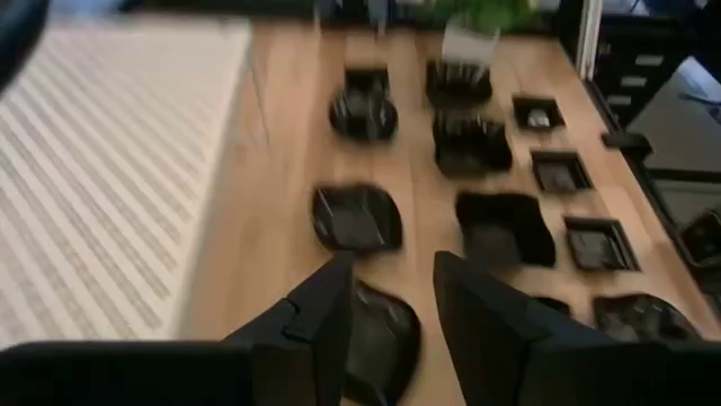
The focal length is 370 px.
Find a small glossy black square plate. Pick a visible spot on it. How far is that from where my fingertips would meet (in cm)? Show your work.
Where the fingertips would meet: at (396, 270), depth ~ 11.0 cm
Small glossy black square plate: at (599, 246), depth ~ 37.2 cm
Forward = object depth - fingertip depth = 37.2 - 11.0 = 26.2 cm
Right of the fingertips ~ 23.4 cm
Down from the fingertips ~ 2.2 cm
Total distance = sqrt(forward**2 + right**2 + down**2) = sqrt(26.2**2 + 23.4**2 + 2.2**2) = 35.2 cm
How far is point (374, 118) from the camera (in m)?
0.447
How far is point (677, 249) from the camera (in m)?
0.380
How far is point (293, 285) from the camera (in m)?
0.336
